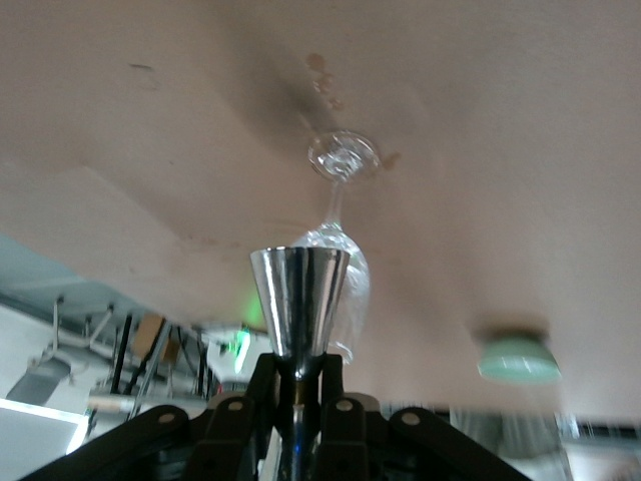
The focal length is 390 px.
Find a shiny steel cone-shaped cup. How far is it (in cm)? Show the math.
Location: (298, 280)
Opposite edges: (299, 248), (299, 380)
Size in pixels = 380 - 248 = 132 px
Actual size ≈ 4.9 cm
Depth = focal length × actual size / size in pixels = 390 × 4.9 / 132 = 14.5 cm
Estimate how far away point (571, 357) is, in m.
0.754
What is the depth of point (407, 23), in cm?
26.6
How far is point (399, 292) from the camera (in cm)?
62.4
